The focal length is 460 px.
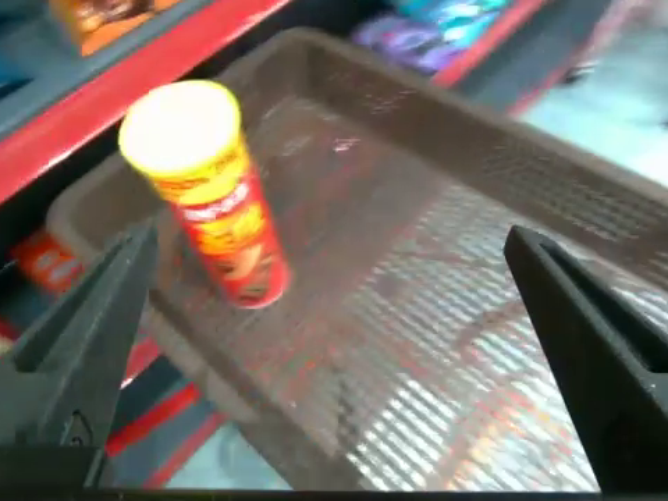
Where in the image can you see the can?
[208,188]

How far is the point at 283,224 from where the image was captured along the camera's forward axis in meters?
0.48

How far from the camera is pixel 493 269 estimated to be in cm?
44.5

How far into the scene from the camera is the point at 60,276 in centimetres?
70.1

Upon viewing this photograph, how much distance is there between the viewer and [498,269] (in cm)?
44.5

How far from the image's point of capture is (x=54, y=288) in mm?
699
